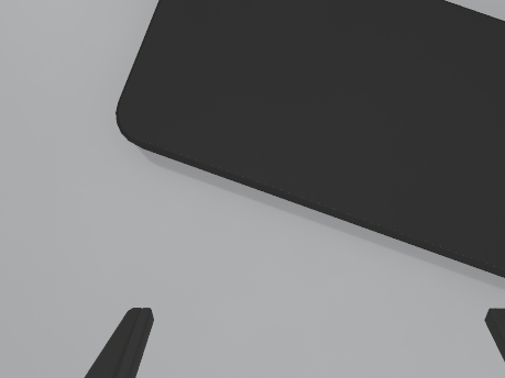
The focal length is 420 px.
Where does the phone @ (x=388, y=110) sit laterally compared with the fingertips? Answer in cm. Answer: right: 2.4 cm
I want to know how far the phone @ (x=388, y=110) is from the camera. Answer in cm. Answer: approximately 12.9 cm
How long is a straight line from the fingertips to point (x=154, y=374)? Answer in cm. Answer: approximately 6.5 cm
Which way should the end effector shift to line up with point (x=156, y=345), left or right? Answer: left
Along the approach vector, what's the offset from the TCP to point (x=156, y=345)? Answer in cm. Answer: approximately 1.6 cm
